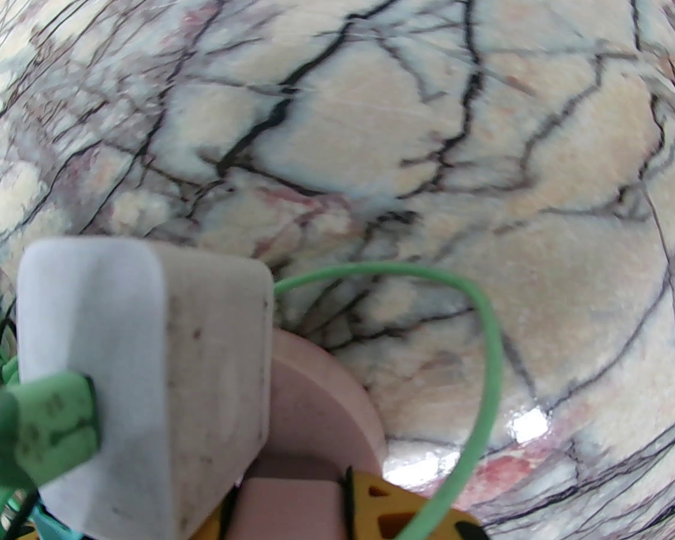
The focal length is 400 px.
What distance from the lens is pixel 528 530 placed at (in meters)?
0.121

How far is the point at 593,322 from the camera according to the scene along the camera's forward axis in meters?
0.119

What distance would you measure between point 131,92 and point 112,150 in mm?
27

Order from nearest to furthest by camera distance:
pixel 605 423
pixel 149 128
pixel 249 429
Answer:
1. pixel 249 429
2. pixel 605 423
3. pixel 149 128

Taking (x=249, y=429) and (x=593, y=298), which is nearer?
(x=249, y=429)

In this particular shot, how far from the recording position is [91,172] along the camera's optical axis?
0.145m

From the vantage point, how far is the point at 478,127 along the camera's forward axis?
12.4 centimetres

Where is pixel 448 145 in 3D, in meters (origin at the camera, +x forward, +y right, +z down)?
(0.125, 0.038, -0.041)

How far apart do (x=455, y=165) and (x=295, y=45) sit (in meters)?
0.073

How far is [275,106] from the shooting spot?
0.438 ft

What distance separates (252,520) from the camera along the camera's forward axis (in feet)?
0.215

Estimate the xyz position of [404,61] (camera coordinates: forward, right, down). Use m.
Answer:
(0.127, 0.026, -0.073)

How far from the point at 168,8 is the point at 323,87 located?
89mm

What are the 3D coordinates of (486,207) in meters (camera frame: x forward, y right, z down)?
(0.124, 0.049, -0.020)

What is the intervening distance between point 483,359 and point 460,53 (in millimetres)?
106

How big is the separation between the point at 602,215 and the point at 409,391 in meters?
0.093

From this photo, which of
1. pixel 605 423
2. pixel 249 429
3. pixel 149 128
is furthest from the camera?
pixel 149 128

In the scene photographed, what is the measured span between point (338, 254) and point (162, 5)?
5.53 inches

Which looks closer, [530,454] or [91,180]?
[530,454]

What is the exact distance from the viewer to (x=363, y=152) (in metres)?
0.129

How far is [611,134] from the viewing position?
116 millimetres

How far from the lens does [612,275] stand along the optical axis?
117 mm

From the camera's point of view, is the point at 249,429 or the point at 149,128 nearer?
the point at 249,429
